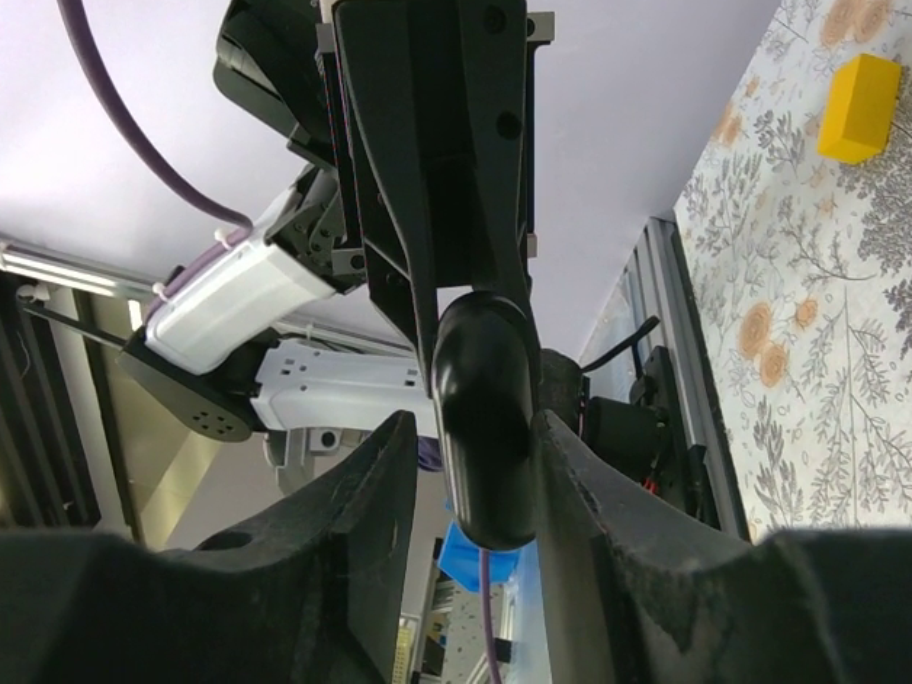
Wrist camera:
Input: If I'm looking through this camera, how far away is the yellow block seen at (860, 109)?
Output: About 0.337 metres.
